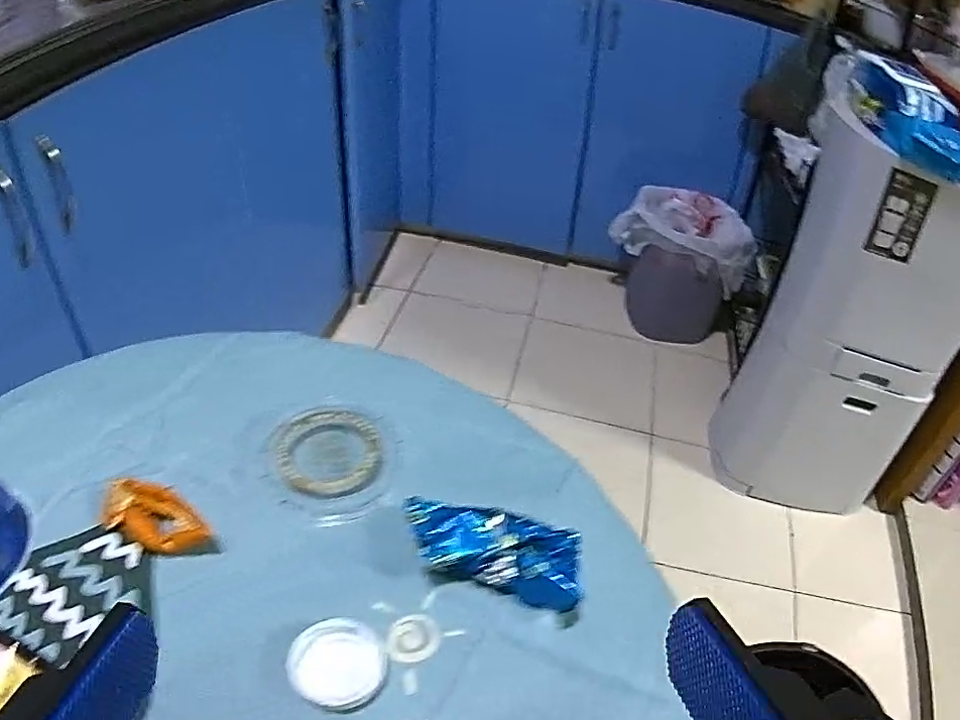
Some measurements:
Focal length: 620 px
Would a line sliding down from the top of the photo reach the white lid before the blue foil wrapper located at (499, 551)? No
Suppose a light puff of air blows the blue foil wrapper located at (499, 551) slightly toward the camera's right. Do the blue foil wrapper located at (499, 551) and the white lid end up closer together or further apart? Further apart
Scrolling through this picture from its lower end, which of the white lid or the blue foil wrapper located at (499, 551) do you come across first? The white lid
